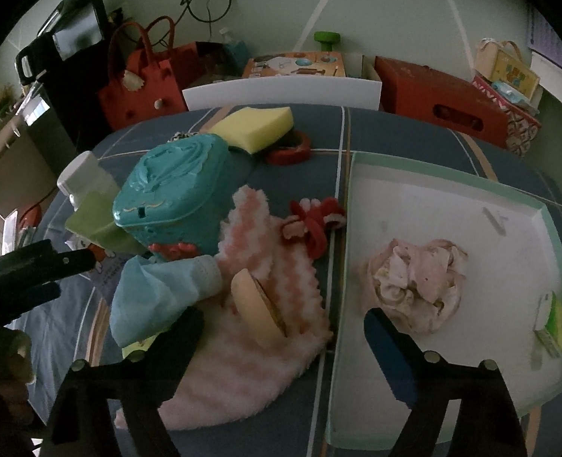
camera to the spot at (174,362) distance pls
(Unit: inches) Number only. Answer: 3
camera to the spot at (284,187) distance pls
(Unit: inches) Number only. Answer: 9
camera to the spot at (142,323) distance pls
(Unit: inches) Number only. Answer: 4
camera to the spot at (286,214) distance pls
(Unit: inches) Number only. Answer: 8
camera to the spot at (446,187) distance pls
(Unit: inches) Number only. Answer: 8
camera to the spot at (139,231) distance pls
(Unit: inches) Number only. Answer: 5
